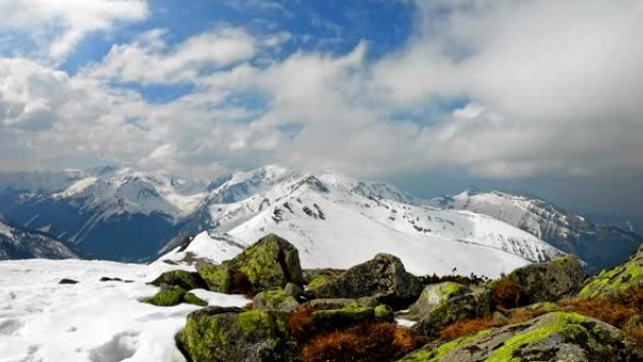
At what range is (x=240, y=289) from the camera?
26.9 metres

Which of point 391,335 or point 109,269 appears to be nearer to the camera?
point 391,335

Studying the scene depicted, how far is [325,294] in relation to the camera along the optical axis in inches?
883

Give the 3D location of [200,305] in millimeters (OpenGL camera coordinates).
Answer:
(-4782, -4917, -20148)

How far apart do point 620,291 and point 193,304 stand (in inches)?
590

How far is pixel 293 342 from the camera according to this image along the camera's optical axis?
549 inches

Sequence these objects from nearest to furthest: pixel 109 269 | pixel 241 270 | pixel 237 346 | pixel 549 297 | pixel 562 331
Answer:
1. pixel 562 331
2. pixel 237 346
3. pixel 549 297
4. pixel 241 270
5. pixel 109 269

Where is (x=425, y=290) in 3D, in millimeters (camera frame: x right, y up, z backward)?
(4130, -4353, -20216)

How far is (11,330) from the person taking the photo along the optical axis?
668 inches

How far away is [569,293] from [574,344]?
13.6 m

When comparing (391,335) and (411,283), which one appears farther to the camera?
(411,283)

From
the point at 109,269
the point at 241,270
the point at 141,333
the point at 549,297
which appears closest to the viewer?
the point at 141,333

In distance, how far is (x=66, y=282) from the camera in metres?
30.8

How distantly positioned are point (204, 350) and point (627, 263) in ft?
48.4

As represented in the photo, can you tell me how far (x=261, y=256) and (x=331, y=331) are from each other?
14204 millimetres

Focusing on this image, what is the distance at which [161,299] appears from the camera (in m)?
20.0

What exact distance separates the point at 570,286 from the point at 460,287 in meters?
5.32

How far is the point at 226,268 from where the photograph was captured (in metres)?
28.4

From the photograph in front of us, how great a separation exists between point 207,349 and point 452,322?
6.82 metres

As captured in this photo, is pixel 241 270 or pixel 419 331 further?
pixel 241 270

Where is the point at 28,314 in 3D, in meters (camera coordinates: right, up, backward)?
(-10.71, -4.89, -18.64)

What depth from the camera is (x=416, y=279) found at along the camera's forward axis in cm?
2383

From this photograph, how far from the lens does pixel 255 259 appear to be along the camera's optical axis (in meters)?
28.4
